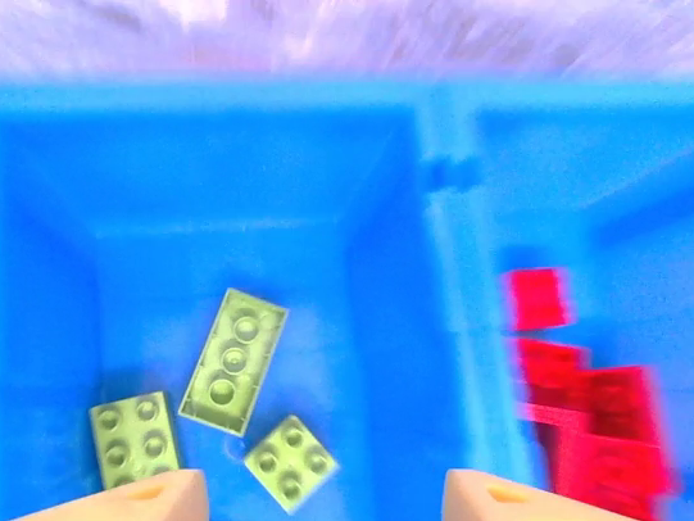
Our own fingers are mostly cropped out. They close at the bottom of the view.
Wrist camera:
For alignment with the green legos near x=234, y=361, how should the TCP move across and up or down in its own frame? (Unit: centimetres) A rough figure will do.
Move the gripper 4 centimetres to the left and 6 centimetres down.

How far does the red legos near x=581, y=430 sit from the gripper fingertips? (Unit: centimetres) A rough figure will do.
Approximately 20 centimetres.

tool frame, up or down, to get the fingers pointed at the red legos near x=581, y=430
To aim directly at the red legos near x=581, y=430, the end effector must shift, in its own frame, down.

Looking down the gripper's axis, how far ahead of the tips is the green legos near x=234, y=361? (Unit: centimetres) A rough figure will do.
14 centimetres from the fingertips.

